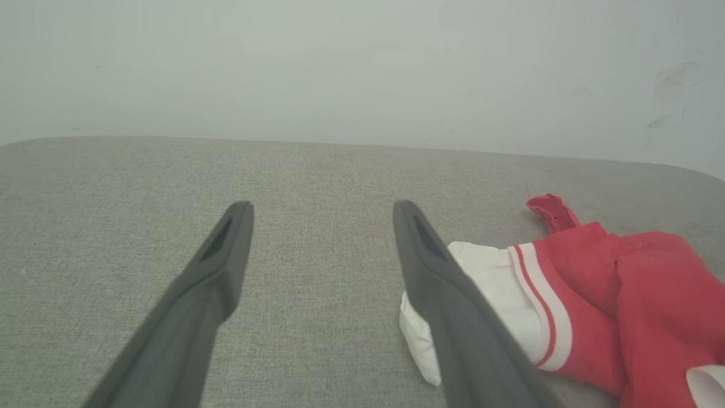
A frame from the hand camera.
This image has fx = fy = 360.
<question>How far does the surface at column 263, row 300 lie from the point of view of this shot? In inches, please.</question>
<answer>Depth: 9.4 inches.</answer>
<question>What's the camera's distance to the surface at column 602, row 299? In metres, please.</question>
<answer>It's 0.233 metres away.</answer>
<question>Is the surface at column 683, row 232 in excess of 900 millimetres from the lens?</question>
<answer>No</answer>
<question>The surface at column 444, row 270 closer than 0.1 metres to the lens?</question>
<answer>Yes</answer>
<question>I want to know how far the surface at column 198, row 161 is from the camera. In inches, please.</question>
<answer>It's 15.2 inches away.</answer>
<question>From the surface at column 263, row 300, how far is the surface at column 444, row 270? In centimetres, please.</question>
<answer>roughly 18.7 centimetres</answer>
